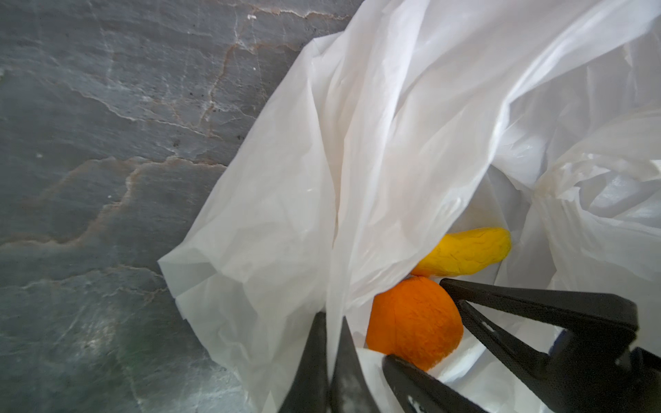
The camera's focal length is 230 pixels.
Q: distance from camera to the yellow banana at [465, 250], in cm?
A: around 15.3 cm
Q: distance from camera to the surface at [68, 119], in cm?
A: around 9.3 cm
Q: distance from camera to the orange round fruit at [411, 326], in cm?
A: around 11.4 cm
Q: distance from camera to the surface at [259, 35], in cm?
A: around 12.8 cm
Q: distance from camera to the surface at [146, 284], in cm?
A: around 10.1 cm
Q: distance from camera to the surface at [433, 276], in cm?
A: around 14.7 cm
